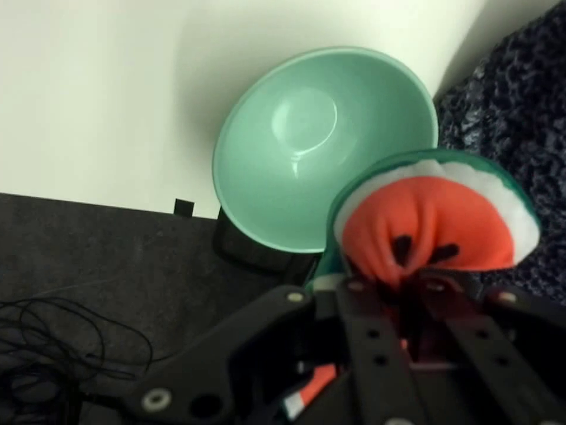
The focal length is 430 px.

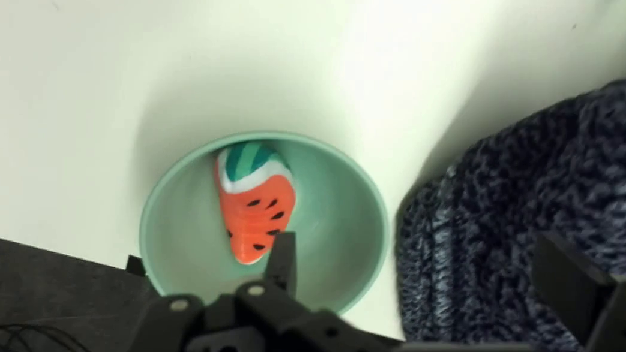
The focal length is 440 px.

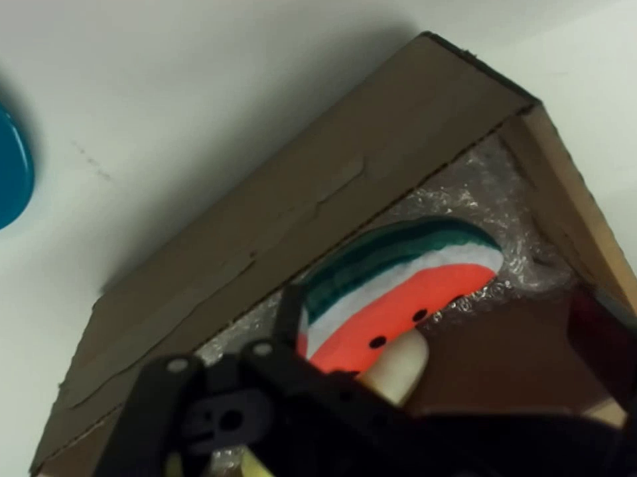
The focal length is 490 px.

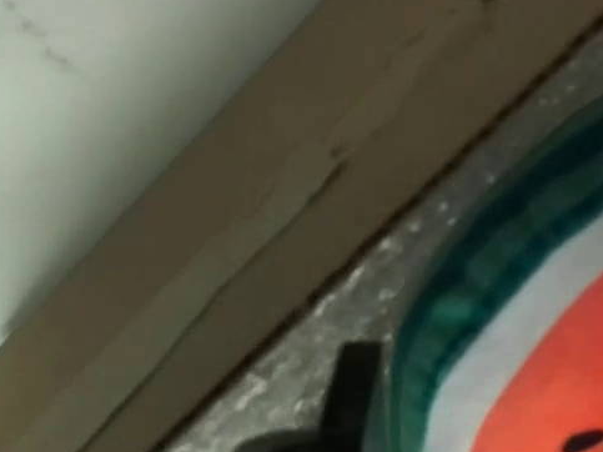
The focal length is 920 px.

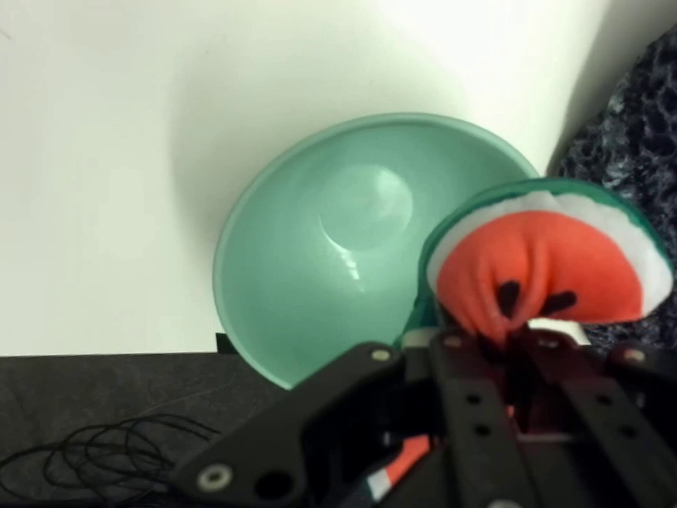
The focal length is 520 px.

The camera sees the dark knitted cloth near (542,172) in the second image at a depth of 29.7 cm.
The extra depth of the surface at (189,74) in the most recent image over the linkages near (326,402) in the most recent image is 17.0 cm.
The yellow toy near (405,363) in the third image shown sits 29.9 cm from the camera.
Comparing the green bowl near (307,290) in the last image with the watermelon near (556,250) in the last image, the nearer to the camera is the watermelon.
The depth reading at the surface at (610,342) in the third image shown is 13.0 cm.
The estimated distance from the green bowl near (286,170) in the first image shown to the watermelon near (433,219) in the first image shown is 25.6 cm.
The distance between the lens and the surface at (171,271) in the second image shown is 31.8 cm.
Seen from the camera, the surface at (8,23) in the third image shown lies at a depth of 22.2 cm.
